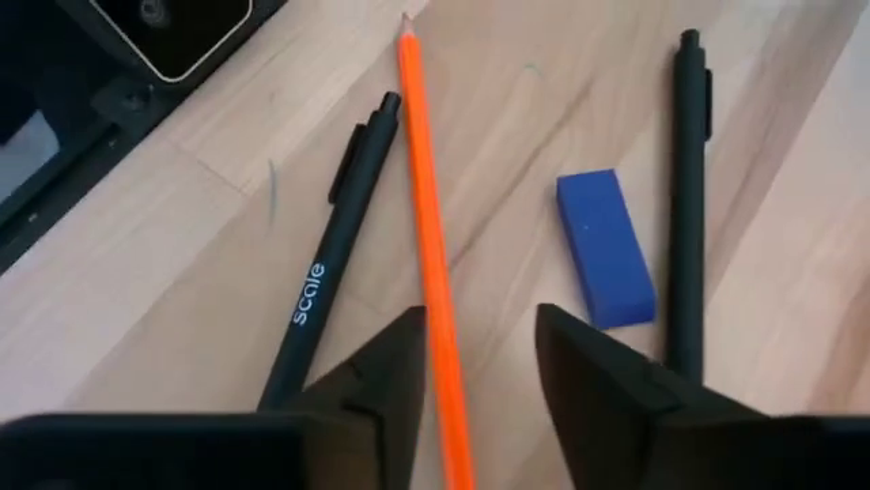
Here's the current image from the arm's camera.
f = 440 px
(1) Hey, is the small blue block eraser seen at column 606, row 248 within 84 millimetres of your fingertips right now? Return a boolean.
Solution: true
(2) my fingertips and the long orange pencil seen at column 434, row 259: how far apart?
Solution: My estimate: 32 millimetres.
